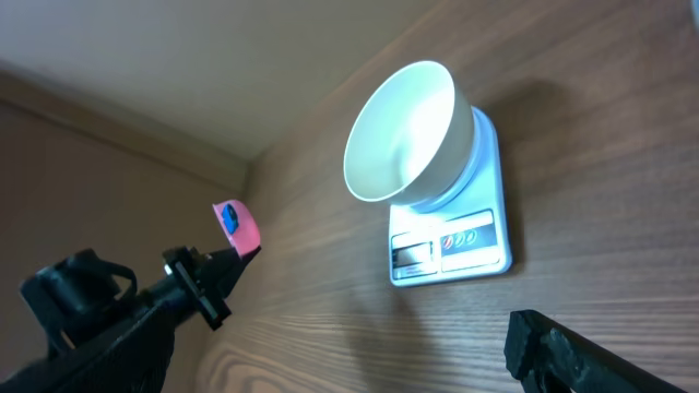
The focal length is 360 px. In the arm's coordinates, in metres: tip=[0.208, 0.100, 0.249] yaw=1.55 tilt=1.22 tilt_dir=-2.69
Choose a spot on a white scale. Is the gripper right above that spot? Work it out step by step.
White scale: pixel (448, 230)
Where the gripper would land: (650, 384)
Error right in the picture ≈ -0.122 m
Error up in the picture ≈ 0.154 m
Picture right, in the arm's axes = (cos(yaw), sin(yaw)) = (cos(1.55), sin(1.55)) = (0.021, 1.000)
Picture up, in the arm's axes = (-sin(yaw), cos(yaw)) = (-1.000, 0.021)
Move = error right × picture right + error up × picture up = -0.122 × (0.021, 1.000) + 0.154 × (-1.000, 0.021) = (-0.157, -0.119) m
Goal = tip + move = (0.208, 0.100) + (-0.157, -0.119) = (0.051, -0.019) m
Length of the move = √((-0.157)² + (-0.119)²) = 0.197 m
Lined up (within 0.02 m)? 0.197 ≥ 0.02, so no
